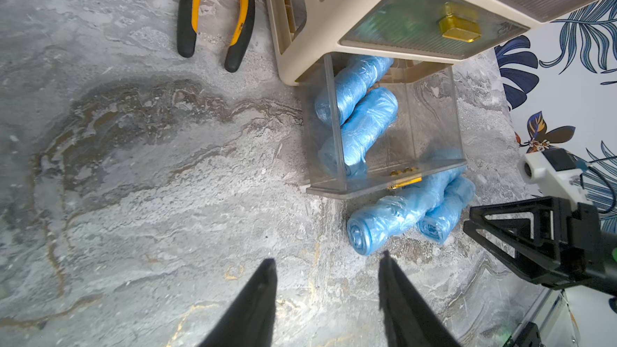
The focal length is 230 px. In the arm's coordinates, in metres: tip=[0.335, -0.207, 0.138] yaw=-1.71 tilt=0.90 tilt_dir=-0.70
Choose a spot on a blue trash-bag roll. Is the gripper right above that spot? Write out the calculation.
Blue trash-bag roll: pixel (441, 219)
Going straight down, the gripper lands at: (246, 237)
Offset right in the image ≈ 0.220 m
Offset up in the image ≈ 0.009 m
Image right, in the arm's axes = (cos(yaw), sin(yaw)) = (cos(-1.71), sin(-1.71)) = (-0.139, -0.990)
Image up, in the arm's axes = (-sin(yaw), cos(yaw)) = (0.990, -0.139)
Move = offset right · image right + offset up · image up = 0.220 · (-0.139, -0.990) + 0.009 · (0.990, -0.139) = (-0.022, -0.219) m
New position = tip + move = (0.335, -0.207) + (-0.022, -0.219) = (0.313, -0.426) m
Length of the move = √((-0.022)² + (-0.219)²) = 0.220 m
Lined up (within 0.02 m)? 0.220 ≥ 0.02, so no
